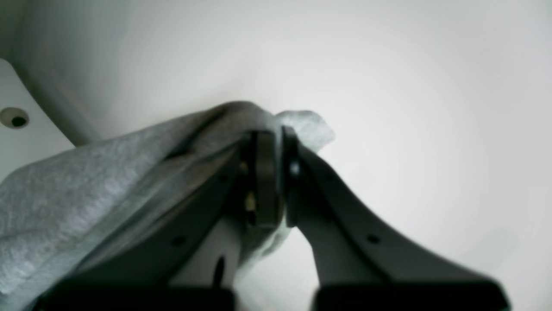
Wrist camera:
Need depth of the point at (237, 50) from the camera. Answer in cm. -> 51.8
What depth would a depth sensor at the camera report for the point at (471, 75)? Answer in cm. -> 43.0
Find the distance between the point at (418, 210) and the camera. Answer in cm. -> 52.0
